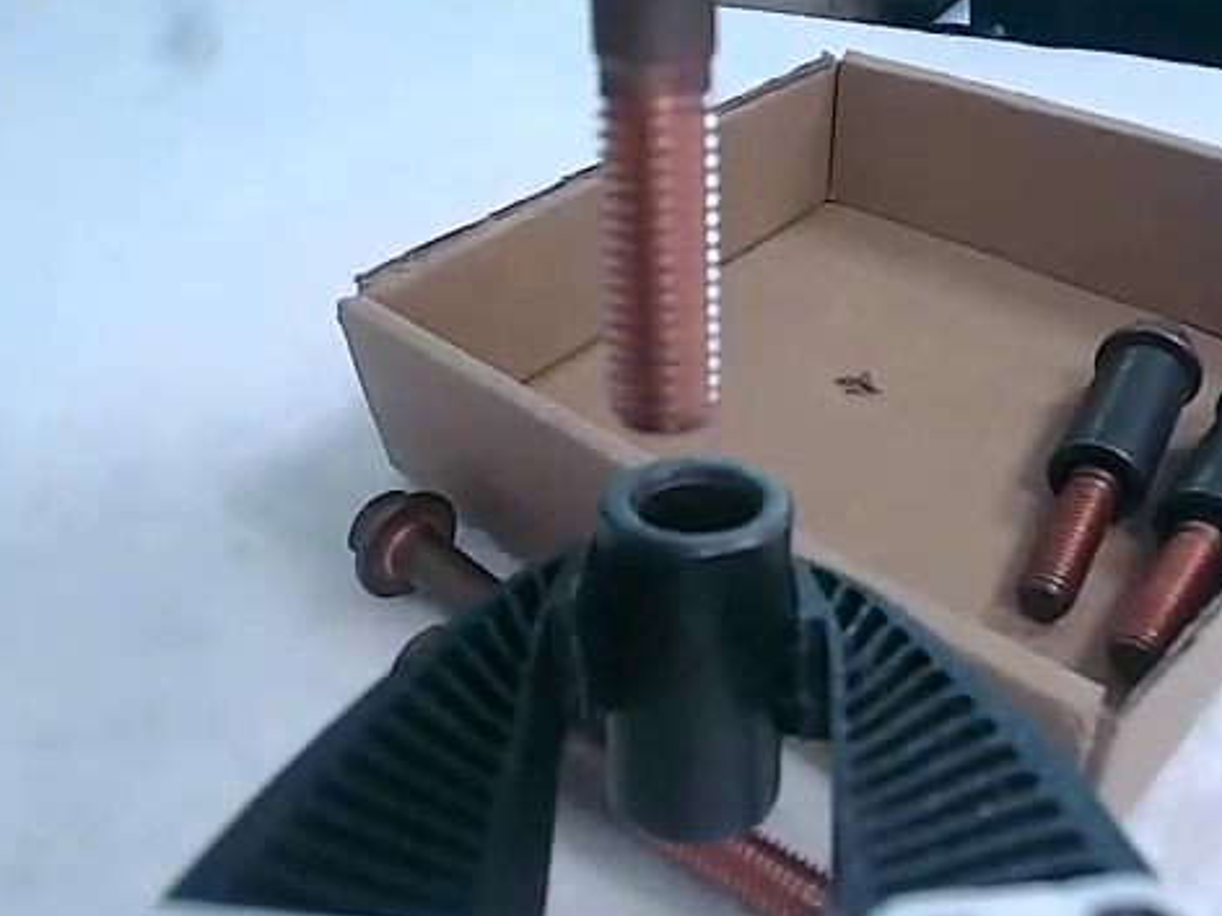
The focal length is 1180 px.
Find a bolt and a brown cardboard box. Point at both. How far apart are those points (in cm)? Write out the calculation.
Bolt: at (1103, 460), depth ~ 23.7 cm
Brown cardboard box: at (937, 237), depth ~ 33.4 cm
Difference across the image ~ 5.9 cm
Depth difference = 33.4 - 23.7 = 9.7 cm
Distance = sqrt(difference across the image**2 + depth difference**2) = sqrt(5.9**2 + 9.7**2) = 11.4 cm
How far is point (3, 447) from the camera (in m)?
0.290
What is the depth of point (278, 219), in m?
0.386
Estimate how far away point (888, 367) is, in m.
0.293
